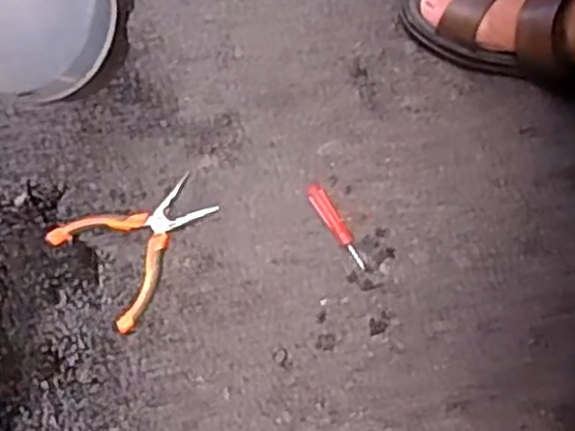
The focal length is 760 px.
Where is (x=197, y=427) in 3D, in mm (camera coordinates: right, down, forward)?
(-80, 190, 686)

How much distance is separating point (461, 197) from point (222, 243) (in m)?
0.228

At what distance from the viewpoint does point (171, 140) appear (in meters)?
0.742

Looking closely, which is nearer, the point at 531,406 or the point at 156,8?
the point at 531,406

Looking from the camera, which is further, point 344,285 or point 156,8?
point 156,8

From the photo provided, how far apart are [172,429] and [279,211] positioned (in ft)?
0.722

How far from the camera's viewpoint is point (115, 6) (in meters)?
0.560

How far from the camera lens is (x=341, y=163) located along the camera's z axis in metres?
0.724

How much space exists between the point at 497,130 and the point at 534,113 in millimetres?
39

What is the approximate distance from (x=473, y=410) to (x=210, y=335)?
9.68 inches

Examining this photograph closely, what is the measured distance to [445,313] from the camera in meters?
0.687

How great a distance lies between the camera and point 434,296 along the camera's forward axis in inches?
27.23

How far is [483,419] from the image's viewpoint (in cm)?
66.0

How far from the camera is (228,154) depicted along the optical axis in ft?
2.408

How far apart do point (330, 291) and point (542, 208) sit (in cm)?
21.2

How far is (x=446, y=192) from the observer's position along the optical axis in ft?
2.332

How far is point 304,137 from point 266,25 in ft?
0.405

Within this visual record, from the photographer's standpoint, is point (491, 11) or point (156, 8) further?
point (156, 8)

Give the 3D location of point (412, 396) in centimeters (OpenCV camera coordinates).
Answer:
(11.2, 16.2, 67.3)

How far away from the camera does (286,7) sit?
765 mm

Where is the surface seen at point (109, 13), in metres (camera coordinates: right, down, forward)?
(-0.126, -0.143, 0.555)
